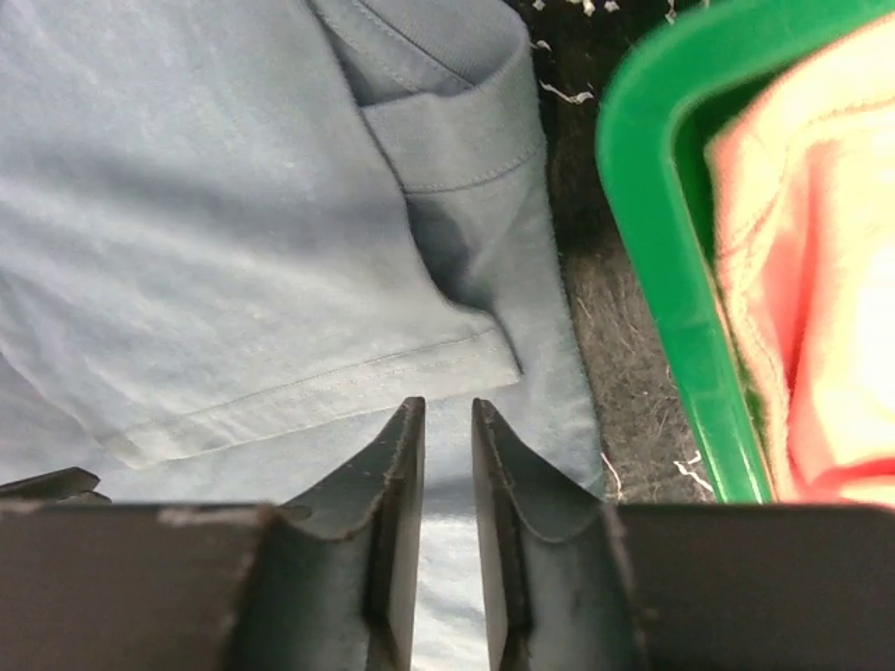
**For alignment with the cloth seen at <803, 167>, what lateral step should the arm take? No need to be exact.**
right 9 centimetres

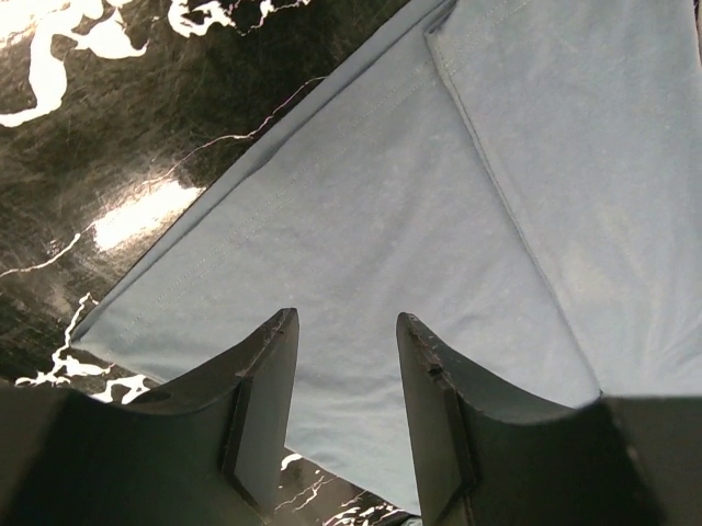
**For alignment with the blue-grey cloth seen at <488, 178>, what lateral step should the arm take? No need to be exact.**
right 8 centimetres

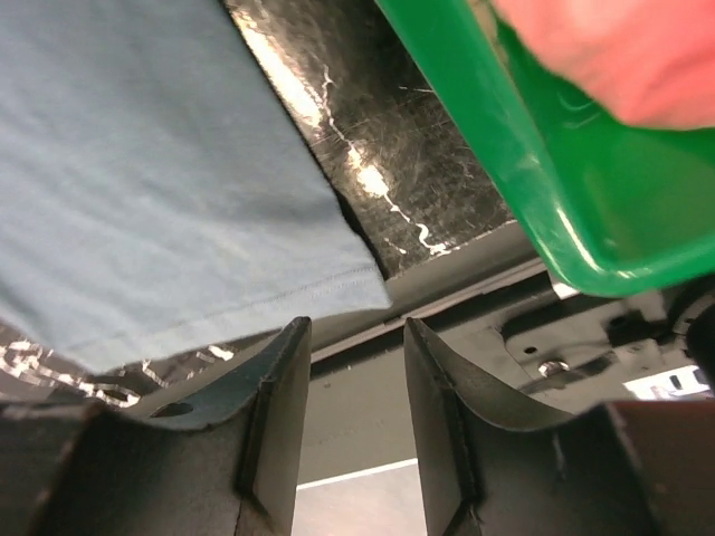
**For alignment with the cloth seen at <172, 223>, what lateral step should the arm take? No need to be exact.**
left 8 centimetres

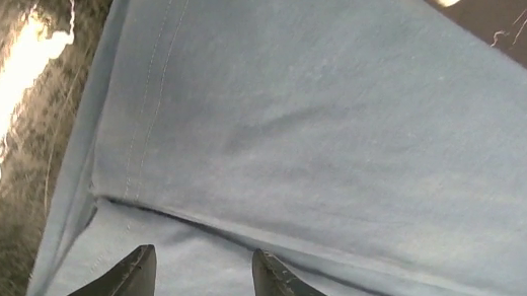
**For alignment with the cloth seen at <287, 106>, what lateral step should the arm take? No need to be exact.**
right 4 centimetres

